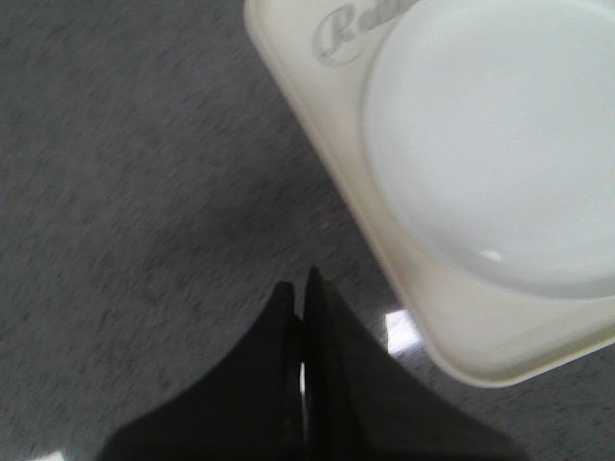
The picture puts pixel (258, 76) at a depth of 11.0 inches.
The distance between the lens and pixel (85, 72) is 11.4 inches.
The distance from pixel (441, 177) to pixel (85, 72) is 8.7 inches.
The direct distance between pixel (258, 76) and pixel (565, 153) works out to 6.9 inches.
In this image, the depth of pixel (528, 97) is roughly 10.2 inches.
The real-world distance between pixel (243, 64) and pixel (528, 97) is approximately 6.4 inches.
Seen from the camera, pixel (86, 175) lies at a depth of 11.2 inches.
